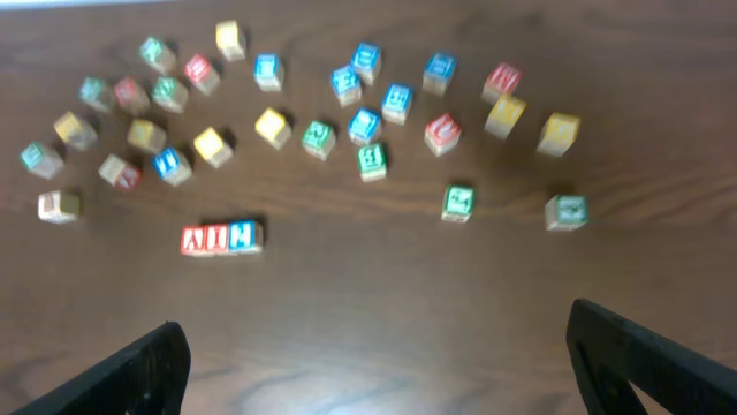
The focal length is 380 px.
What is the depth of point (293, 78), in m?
0.516
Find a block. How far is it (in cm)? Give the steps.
Position in the image: (567, 211)
Opposite edges: (566, 195), (566, 229)
Size in the image = 229 - 195 = 34 px
Actual size ≈ 3.7 cm
Distance = focal length * actual size / size in the image = 380 * 3.7 / 34 = 41.4 cm
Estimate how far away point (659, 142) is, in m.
0.430
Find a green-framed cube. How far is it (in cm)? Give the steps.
Position in the image: (458, 201)
Opposite edges: (443, 202), (474, 206)
Size in the image = sqrt((474 - 443)^2 + (206 - 202)^2) = 31 px
Actual size ≈ 3.3 cm
Distance = focal length * actual size / size in the image = 380 * 3.3 / 31 = 40.5 cm
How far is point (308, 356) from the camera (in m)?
0.420
